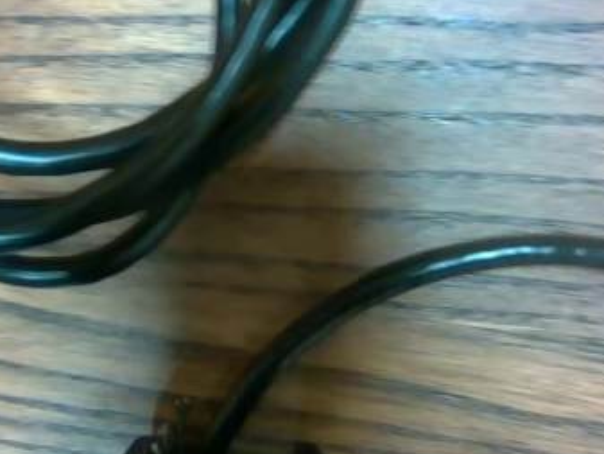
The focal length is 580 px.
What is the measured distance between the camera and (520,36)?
0.303ft

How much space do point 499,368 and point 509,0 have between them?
56 mm

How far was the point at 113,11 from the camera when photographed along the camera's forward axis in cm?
9.1

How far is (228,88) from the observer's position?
8.4cm

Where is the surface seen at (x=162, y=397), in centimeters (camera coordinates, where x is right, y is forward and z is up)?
(-2.4, 9.5, -2.9)

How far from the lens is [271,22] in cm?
8.6

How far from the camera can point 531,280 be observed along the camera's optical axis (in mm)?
95

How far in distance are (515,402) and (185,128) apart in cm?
6.8

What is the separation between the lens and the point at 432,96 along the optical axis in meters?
0.093

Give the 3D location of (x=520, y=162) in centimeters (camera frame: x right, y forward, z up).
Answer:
(3.3, 9.3, 1.0)

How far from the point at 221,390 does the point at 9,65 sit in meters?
0.064

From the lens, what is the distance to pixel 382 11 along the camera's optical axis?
0.092m

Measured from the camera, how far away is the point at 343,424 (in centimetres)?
9.6

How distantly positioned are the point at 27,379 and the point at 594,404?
94mm

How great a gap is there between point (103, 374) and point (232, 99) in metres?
0.050

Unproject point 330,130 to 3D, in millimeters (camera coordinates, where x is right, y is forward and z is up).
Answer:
(4, 93, 15)

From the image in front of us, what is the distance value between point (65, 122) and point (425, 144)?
5.8 cm

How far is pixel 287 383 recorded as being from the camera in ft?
0.313
